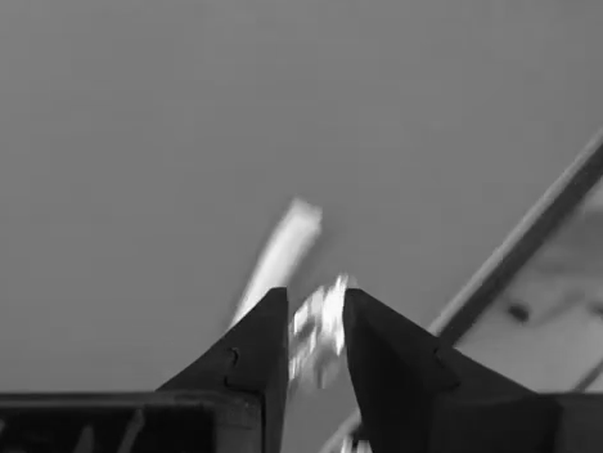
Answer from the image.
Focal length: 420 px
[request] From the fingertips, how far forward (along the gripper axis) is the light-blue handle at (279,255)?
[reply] Approximately 0.088 m.
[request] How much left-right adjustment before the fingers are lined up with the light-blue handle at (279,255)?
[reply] 0.011 m to the left, more or less.
